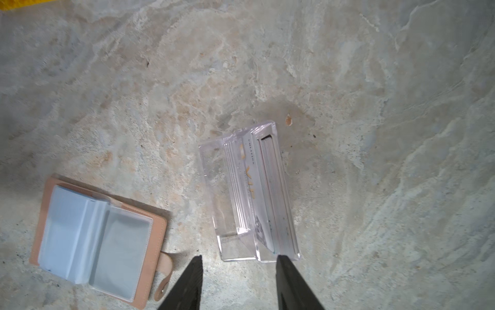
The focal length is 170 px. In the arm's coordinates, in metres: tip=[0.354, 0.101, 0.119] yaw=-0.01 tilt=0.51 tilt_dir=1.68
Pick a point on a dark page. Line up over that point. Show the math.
Dark page: at (122, 249)
Spot straight below the gripper: (247, 214)
Error right in the image: about -0.156 m
Error up in the image: about -0.044 m
Image right, in the arm's axes = (cos(yaw), sin(yaw)) = (cos(-0.01), sin(-0.01)) = (1.000, -0.010)
Image up, in the arm's axes = (-sin(yaw), cos(yaw)) = (0.010, 1.000)
Move = error right * image right + error up * image up = -0.156 * (1.000, -0.010) + (-0.044) * (0.010, 1.000) = (-0.156, -0.042) m
Target = tip + move = (0.354, 0.101) + (-0.156, -0.042) = (0.198, 0.059) m
Distance to move = sqrt((-0.156)^2 + (-0.042)^2) = 0.162 m
Lined up before the move (within 0.02 m)? 0.162 >= 0.02, so no
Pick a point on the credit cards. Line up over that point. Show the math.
Credit cards: at (276, 193)
Spot straight below the gripper: (247, 214)
Error right in the image: about 0.024 m
Error up in the image: about 0.032 m
Image right, in the arm's axes = (cos(yaw), sin(yaw)) = (cos(-0.01), sin(-0.01)) = (1.000, -0.010)
Image up, in the arm's axes = (-sin(yaw), cos(yaw)) = (0.010, 1.000)
Move = error right * image right + error up * image up = 0.024 * (1.000, -0.010) + 0.032 * (0.010, 1.000) = (0.024, 0.032) m
Target = tip + move = (0.354, 0.101) + (0.024, 0.032) = (0.378, 0.133) m
Distance to move = sqrt(0.024^2 + 0.032^2) = 0.040 m
Lined up before the move (within 0.02 m)? 0.040 >= 0.02, so no
